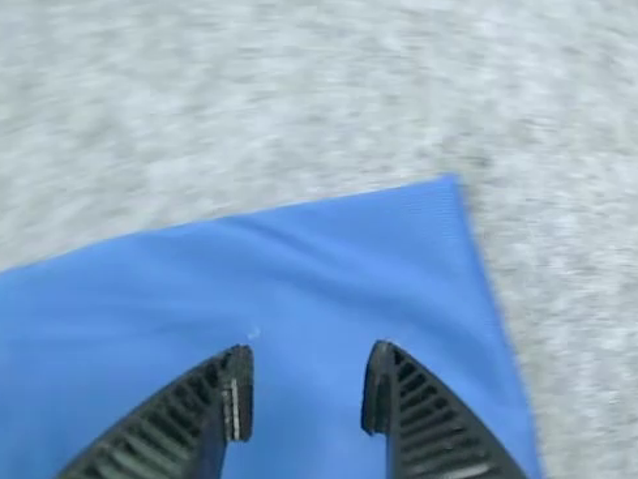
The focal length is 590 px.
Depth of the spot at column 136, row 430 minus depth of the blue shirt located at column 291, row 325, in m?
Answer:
Around -0.115 metres.
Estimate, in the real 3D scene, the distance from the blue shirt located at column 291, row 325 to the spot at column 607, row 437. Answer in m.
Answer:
Around 0.118 metres.
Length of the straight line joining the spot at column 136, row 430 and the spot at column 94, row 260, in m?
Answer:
Around 0.136 metres.
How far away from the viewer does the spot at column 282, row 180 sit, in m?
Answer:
Around 0.222 metres.
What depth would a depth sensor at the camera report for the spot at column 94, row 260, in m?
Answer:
Around 0.221 metres.
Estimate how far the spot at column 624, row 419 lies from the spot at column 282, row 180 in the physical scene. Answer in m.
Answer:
Around 0.149 metres.
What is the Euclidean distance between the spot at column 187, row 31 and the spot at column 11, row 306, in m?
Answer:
Around 0.123 metres.
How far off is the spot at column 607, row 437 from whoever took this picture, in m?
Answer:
Around 0.210 metres.
